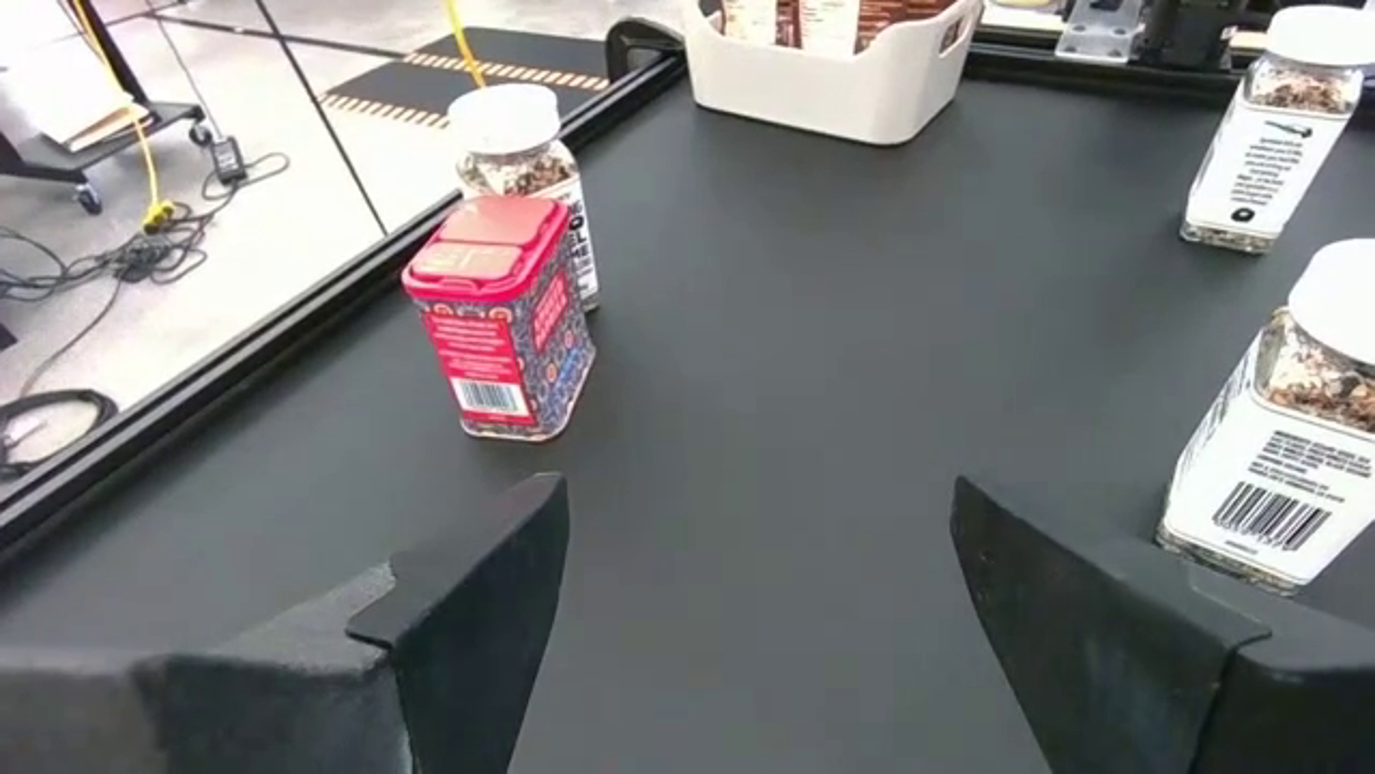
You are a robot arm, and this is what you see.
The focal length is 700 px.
With pixel columns counted from the left edge, is the white-lidded jar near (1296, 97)'s column minus the centre column positive or negative?
Positive
To switch this shot from landscape to portrait, suppose you rotate it a quarter turn to the left, counterclockwise. Would the white lid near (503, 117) then sit above or below the white-lidded jar?
Below
